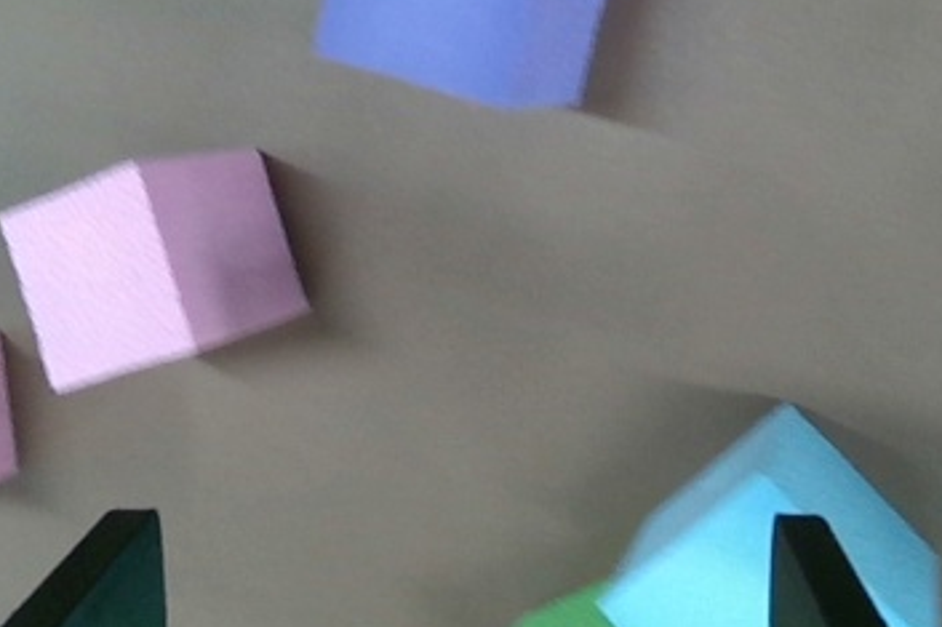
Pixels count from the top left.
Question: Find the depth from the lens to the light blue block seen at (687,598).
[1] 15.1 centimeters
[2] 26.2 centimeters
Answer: 2

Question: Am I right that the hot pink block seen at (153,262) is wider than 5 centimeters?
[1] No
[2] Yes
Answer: 2

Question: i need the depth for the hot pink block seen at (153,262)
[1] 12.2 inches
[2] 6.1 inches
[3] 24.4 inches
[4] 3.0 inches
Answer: 1

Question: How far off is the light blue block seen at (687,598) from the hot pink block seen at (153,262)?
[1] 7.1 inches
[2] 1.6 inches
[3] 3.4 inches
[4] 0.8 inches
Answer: 1

